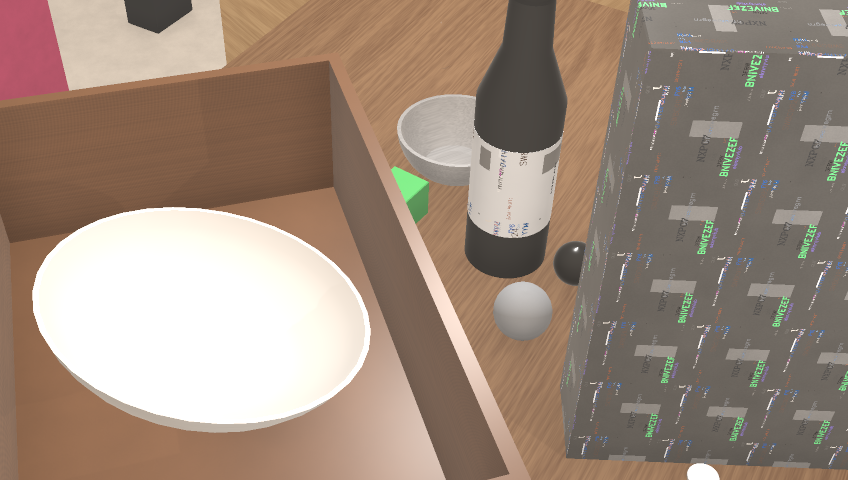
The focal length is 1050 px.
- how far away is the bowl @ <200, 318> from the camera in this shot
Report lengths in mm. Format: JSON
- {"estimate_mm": 621}
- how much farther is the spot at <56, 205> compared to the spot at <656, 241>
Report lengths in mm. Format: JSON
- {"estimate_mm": 237}
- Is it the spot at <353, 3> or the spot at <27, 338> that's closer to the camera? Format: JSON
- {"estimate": "spot at <27, 338>"}
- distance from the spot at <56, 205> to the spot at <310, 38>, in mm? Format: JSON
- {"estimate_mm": 324}
